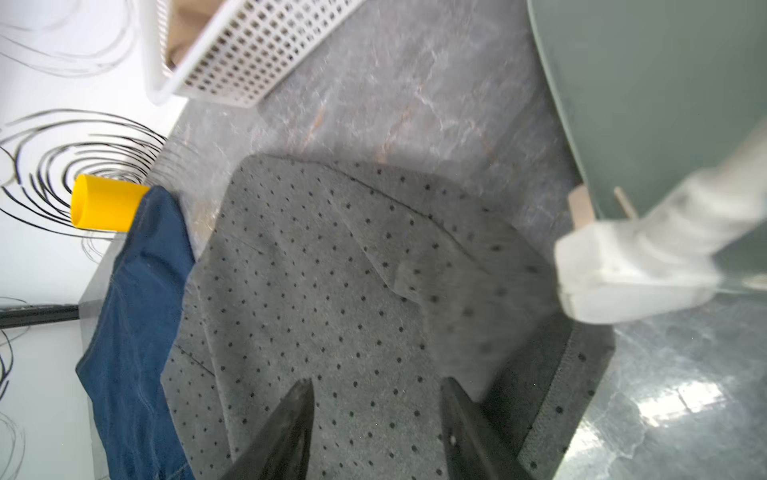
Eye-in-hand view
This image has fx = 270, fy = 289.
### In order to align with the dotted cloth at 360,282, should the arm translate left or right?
left

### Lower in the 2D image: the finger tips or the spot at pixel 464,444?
the spot at pixel 464,444

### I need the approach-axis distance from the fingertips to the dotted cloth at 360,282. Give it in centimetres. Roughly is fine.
14 centimetres

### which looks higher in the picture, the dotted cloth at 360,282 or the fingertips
the dotted cloth at 360,282

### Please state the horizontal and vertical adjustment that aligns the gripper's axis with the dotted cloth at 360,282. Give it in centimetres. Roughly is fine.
left 2 centimetres / down 5 centimetres

